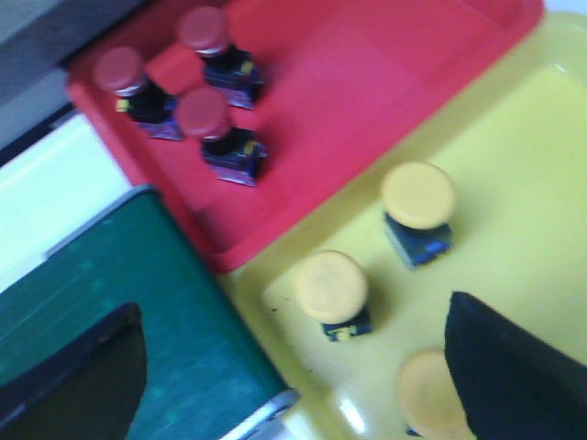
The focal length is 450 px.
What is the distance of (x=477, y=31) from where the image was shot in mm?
359

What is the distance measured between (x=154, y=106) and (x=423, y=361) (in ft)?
0.86

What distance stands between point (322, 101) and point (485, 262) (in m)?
0.17

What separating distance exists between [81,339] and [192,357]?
0.510 ft

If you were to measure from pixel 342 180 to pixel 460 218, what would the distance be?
85 mm

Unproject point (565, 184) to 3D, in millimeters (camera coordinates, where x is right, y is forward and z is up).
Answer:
(182, 301, 16)

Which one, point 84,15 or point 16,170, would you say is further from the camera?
point 16,170

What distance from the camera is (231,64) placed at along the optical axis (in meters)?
0.34

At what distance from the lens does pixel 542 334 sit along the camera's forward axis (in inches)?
10.66

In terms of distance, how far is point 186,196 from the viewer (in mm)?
359

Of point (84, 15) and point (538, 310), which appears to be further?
point (84, 15)

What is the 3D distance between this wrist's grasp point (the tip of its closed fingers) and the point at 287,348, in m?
0.19

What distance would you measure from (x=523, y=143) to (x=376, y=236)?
0.12 m

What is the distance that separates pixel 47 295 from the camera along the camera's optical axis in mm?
270

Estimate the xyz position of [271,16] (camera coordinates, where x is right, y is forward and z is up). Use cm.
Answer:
(-1.7, 41.6, 17.7)

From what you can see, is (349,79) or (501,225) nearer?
(501,225)

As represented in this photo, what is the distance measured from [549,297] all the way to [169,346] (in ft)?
0.74

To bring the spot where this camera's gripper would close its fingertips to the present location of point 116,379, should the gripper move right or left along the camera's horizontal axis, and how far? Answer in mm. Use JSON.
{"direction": "left", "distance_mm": 40}

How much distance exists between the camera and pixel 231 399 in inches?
8.91

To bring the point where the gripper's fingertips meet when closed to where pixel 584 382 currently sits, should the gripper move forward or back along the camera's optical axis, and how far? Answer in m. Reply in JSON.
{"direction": "back", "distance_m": 0.044}

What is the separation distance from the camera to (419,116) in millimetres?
309

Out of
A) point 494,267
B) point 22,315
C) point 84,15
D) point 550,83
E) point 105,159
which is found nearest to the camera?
point 22,315

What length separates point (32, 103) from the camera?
15.75 inches

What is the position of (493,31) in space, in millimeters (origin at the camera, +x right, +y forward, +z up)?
(158, 355, 139)

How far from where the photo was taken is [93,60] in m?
0.39

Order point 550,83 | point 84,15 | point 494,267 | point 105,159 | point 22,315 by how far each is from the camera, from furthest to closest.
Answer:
point 105,159 > point 84,15 > point 550,83 > point 494,267 > point 22,315

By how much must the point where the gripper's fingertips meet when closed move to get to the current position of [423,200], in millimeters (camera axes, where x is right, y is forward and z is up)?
(67, 122, 37)
